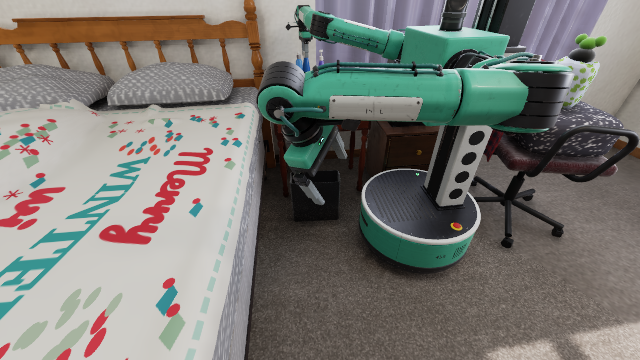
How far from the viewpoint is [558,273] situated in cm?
128.8

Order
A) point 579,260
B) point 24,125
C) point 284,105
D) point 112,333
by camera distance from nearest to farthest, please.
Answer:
point 284,105
point 112,333
point 24,125
point 579,260

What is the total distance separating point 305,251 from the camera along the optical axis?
141.1cm

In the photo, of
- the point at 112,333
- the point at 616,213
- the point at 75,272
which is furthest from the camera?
the point at 616,213

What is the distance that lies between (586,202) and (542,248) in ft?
2.166

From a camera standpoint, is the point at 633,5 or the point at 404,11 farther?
the point at 633,5

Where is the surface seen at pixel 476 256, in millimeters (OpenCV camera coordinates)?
(822, 402, 1374)

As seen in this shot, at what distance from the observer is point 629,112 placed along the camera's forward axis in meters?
2.189

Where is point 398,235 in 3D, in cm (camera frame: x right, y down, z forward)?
(34.6, 24.4, 115.1)

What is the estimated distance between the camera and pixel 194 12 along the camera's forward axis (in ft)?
4.951

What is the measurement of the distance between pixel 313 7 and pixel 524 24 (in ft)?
3.725

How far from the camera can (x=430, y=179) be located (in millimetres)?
1329

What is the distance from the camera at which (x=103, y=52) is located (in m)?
1.569

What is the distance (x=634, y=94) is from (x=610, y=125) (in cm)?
180.4

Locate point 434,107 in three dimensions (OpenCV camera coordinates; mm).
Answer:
(160, -101, 365)

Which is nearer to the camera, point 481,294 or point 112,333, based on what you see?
point 112,333

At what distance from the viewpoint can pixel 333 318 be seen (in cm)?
112.0

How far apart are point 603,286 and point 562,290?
207 millimetres

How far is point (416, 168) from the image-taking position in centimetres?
168.6

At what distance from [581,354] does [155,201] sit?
1.612 metres

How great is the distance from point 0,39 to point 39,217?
1504mm

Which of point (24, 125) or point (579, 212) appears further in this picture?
point (579, 212)

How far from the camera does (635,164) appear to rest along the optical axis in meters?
2.077
